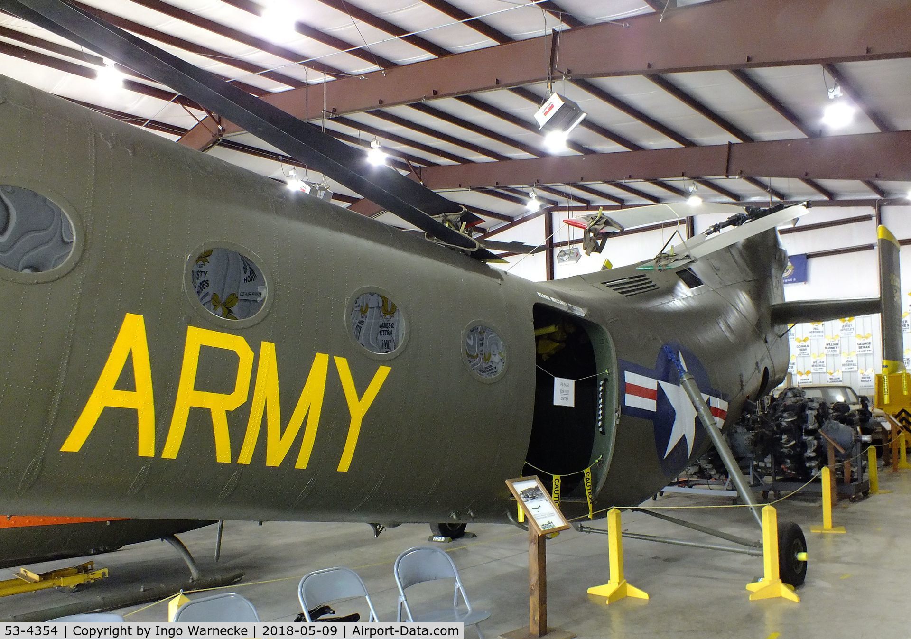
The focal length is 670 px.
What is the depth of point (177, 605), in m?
3.953
